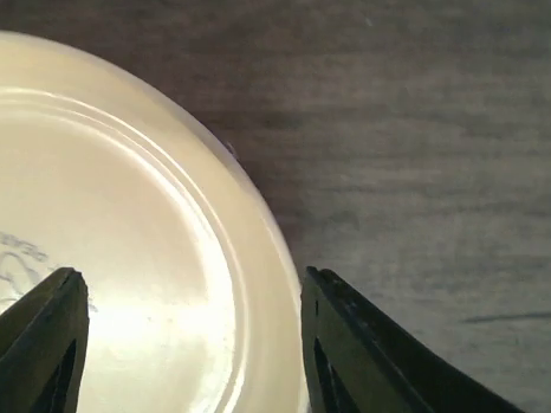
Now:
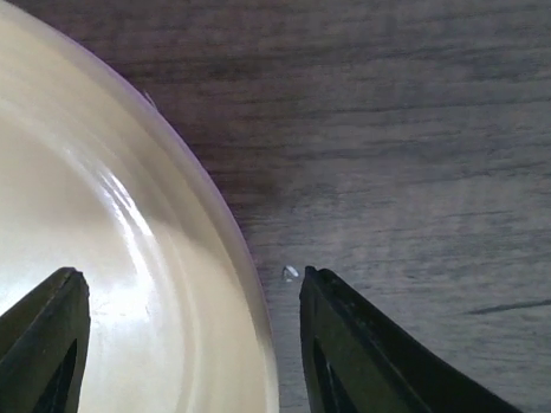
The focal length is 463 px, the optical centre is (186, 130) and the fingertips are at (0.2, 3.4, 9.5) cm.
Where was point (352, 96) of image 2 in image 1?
[372, 145]
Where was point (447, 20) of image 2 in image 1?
[446, 92]
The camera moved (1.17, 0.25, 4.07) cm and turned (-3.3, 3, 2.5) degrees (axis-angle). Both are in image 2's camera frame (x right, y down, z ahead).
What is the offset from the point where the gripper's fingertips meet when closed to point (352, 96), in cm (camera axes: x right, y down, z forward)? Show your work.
Match in image 1: (372, 145)
Lens distortion: small
With the camera's turn undone = (372, 145) rotated by (3.3, -3, -2.5) degrees = (344, 111)
Disparity in y = 111 − 96 = 15 px
Pixels from centre = 111 − 130 = -19 px
Depth = (focal length × move down − pixels from centre × move ahead) ÷ disparity = (463 × 0.25 − (-19) × 4.07) ÷ 15 = (115.75 − (-77.33)) ÷ 15 = 193.08 ÷ 15 = 12.9 cm
Right of the camera = (x − centre x) × depth ÷ focal length = (352 − 186) × 12.9 ÷ 463 = 4.6 cm
Down from the camera = (y − centre y) × depth ÷ focal length = (96 − 130) × 12.9 ÷ 463 = -0.9 cm
From the fingertips = (right, down, depth) − fingertips = (4.6, -0.9, 12.9) − (0.2, 3.4, 9.5) = (4.4, -4.3, 3.4) cm
Between the fingers? no
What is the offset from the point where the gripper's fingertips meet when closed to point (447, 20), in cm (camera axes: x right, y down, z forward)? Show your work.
Match in image 1: (446, 92)
Lens distortion: small
With the camera's turn undone = (446, 92) rotated by (3.3, -3, -2.5) degrees = (414, 56)
Disparity in y = 56 − 20 = 36 px
Pixels from centre = 56 − 130 = -74 px
Depth = (focal length × move down − pixels from centre × move ahead) ÷ disparity = (463 × 0.25 − (-74) × 4.07) ÷ 36 = (115.75 − (-301.18)) ÷ 36 = 416.93 ÷ 36 = 11.6 cm
Right of the camera = (x − centre x) × depth ÷ focal length = (447 − 186) × 11.6 ÷ 463 = 6.5 cm
Down from the camera = (y − centre y) × depth ÷ focal length = (20 − 130) × 11.6 ÷ 463 = -2.8 cm
From the fingertips = (right, down, depth) − fingertips = (6.5, -2.8, 11.6) − (0.2, 3.4, 9.5) = (6.3, -6.2, 2.1) cm
Between the fingers? no
